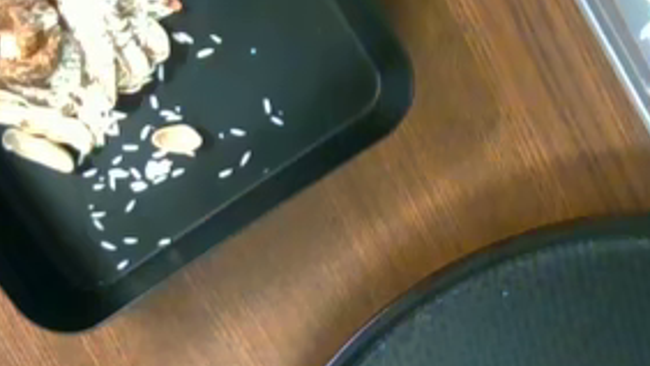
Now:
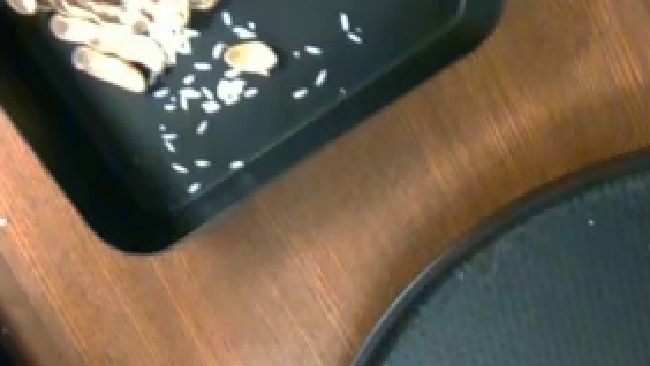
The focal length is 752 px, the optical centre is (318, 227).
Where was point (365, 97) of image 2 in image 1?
[288, 177]
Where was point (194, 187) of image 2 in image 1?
[123, 264]
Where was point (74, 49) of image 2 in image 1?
[4, 131]
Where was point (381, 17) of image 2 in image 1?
[302, 101]
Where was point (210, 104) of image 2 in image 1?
[138, 184]
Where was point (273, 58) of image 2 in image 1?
[198, 140]
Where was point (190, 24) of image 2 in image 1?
[117, 107]
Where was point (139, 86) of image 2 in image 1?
[68, 166]
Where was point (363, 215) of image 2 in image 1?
[288, 289]
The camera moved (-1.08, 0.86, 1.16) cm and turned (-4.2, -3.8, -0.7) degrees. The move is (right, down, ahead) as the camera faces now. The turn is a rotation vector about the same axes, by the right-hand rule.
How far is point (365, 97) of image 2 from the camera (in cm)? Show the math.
Same point in image 1: (288, 177)
Lens distortion: small
With the camera's turn undone = (288, 177) rotated by (4.2, 3.8, 0.7) degrees = (339, 121)
Disparity in x = 339 - 365 = -26 px
Pixels from centre = 339 - 318 = 21 px
Depth = (focal length * move right - pixels from centre * move ahead) / disparity = (752 * (-1.08) - 21 * 1.16) / (-26) = (-812.16 - 24.36) / (-26) = -836.52 / (-26) = 32.2 cm
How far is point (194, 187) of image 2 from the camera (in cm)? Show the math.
Same point in image 1: (123, 264)
Lens distortion: small
With the camera's turn undone = (123, 264) rotated by (4.2, 3.8, 0.7) degrees = (175, 207)
Disparity in y = 207 - 187 = 20 px
Pixels from centre = 207 - 227 = -20 px
Depth = (focal length * move down - pixels from centre * move ahead) / disparity = (752 * 0.86 - (-20) * 1.16) / 20 = (646.72 - (-23.2)) / 20 = 669.92 / 20 = 33.5 cm
